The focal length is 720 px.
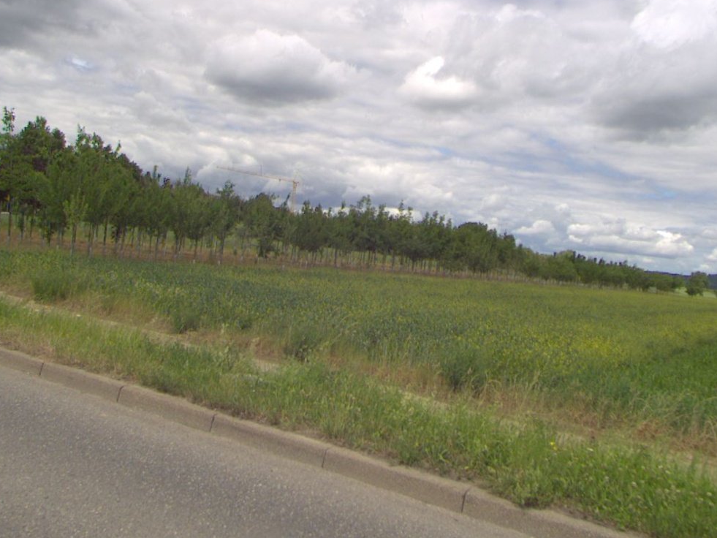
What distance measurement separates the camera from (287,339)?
46.1 feet

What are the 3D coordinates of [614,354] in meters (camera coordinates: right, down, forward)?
(5.52, 1.76, 15.90)

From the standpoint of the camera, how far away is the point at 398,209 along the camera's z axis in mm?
68711

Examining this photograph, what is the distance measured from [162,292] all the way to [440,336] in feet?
22.5

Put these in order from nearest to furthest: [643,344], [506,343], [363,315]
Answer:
[506,343]
[363,315]
[643,344]

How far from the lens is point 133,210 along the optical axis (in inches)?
1364

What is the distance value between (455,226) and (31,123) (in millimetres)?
48195

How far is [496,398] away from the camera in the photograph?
1225 centimetres

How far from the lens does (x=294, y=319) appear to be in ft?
52.5

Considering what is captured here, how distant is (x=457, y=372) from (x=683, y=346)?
19262mm

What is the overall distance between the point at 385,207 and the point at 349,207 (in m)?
3.89

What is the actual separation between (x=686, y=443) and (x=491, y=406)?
9.57ft

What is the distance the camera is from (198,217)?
117 ft

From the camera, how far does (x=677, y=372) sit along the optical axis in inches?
735

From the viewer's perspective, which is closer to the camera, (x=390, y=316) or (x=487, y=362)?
(x=487, y=362)

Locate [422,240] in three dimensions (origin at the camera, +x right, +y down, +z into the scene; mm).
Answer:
(6402, -2800, 73185)

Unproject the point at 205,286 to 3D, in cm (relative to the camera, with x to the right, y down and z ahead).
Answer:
(-433, 47, 2032)

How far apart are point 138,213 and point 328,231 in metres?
15.6

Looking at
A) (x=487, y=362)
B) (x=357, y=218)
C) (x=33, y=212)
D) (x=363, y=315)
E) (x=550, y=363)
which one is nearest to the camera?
(x=487, y=362)

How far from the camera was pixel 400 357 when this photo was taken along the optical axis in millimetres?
13209

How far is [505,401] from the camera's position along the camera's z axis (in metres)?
12.2

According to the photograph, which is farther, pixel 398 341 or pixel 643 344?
pixel 643 344

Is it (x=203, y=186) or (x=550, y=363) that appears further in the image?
(x=203, y=186)
